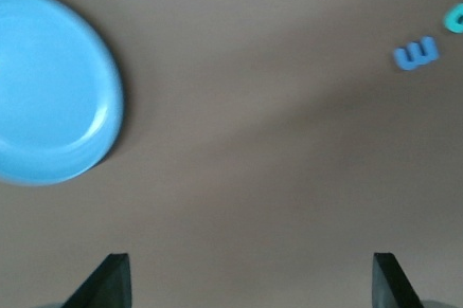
Where does the blue plate near column 29, row 89 sit laterally compared with the fingertips? Left by 241 mm.
Tell me the along-axis distance from the gripper's tips to the blue plate near column 29, row 89. Approximately 250 mm.
Am I supposed to move up or down in my camera frame to point at the blue plate near column 29, row 89? Up.
